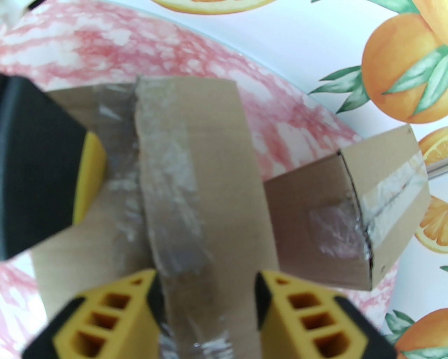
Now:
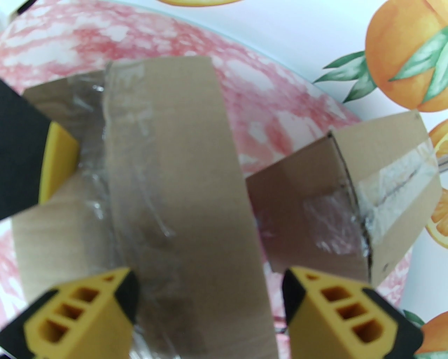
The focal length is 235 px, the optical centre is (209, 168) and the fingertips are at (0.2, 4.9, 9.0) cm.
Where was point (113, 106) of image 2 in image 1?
[145, 122]
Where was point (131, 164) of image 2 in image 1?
[164, 181]
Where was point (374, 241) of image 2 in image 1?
[375, 246]
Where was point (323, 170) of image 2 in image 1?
[330, 183]
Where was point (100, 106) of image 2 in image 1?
[132, 120]
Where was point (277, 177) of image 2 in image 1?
[284, 188]
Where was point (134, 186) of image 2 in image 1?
[167, 201]
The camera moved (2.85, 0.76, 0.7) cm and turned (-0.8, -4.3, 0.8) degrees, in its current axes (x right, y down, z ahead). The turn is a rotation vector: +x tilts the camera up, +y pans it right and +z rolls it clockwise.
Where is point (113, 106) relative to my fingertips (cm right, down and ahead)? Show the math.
Match in image 1: (145, 122)
Lens distortion: too large to triangulate
Estimated depth ~ 11.4 cm
Right of the camera ~ -5.2 cm
Down from the camera ~ -3.3 cm
Offset = (right, down, depth) - fingertips = (-5.2, -3.3, 11.4) - (0.2, 4.9, 9.0) = (-5.4, -8.2, 2.4) cm
Between the fingers? no
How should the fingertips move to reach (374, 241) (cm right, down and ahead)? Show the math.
Match in image 1: (375, 246)
Lens distortion: too large to triangulate
Estimated depth ~ 12.6 cm
Right of the camera ~ 11.7 cm
Down from the camera ~ 5.2 cm
Offset = (right, down, depth) - fingertips = (11.7, 5.2, 12.6) - (0.2, 4.9, 9.0) = (11.5, 0.3, 3.6) cm
Between the fingers? no
